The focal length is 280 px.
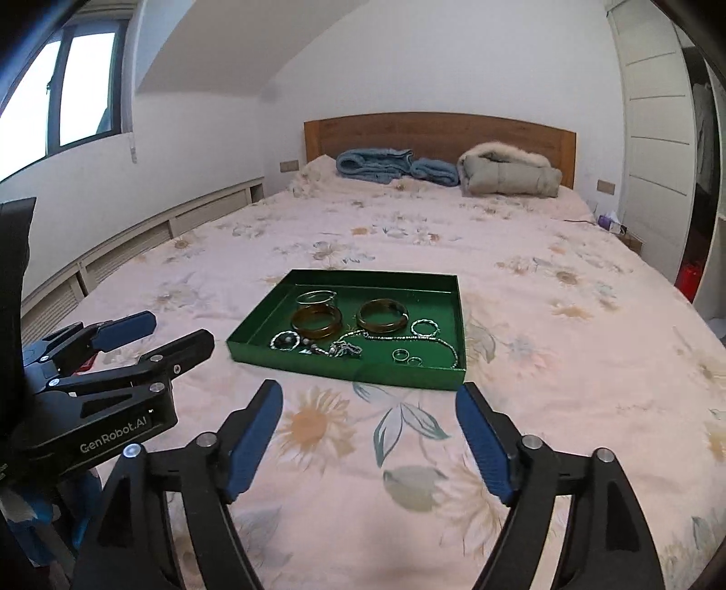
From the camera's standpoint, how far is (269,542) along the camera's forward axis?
156 millimetres

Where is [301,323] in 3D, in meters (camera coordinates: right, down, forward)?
(-0.099, 0.021, 0.403)

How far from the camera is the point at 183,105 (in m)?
1.051

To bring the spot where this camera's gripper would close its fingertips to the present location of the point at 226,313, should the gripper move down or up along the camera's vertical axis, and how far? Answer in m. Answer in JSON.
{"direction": "up", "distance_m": 0.029}

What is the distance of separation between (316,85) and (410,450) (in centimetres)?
217.4

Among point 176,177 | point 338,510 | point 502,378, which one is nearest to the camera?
point 338,510

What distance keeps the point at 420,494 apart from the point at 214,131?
81.80 inches

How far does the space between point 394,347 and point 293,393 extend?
139 millimetres

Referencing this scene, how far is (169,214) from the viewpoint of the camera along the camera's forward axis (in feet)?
4.075

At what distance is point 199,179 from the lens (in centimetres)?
139.4

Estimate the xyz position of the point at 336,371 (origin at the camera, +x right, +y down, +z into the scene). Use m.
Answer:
(-0.037, 0.070, 0.308)

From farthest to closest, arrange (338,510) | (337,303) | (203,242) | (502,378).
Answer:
(203,242), (337,303), (502,378), (338,510)

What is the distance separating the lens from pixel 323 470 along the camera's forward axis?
0.220m

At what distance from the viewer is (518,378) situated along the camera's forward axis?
0.958ft

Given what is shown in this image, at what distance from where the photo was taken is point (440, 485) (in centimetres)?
20.0

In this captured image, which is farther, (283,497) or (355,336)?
(355,336)

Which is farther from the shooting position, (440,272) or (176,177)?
(176,177)

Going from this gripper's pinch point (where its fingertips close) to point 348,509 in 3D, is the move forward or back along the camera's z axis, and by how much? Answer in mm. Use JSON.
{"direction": "forward", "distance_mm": 58}

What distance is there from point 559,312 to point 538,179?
1.054m

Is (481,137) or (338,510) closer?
(338,510)

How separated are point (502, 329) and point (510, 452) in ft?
1.100

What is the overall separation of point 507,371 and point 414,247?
0.422 meters

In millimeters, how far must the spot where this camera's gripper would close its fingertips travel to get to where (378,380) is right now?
177

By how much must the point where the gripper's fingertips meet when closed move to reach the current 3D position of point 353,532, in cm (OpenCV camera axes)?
(-1.3, 13.8, 4.0)

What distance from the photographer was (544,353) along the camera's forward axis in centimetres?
32.0

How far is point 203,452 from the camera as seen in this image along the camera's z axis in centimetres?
6.4

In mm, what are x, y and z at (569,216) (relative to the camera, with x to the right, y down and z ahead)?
(912, -425, 991)
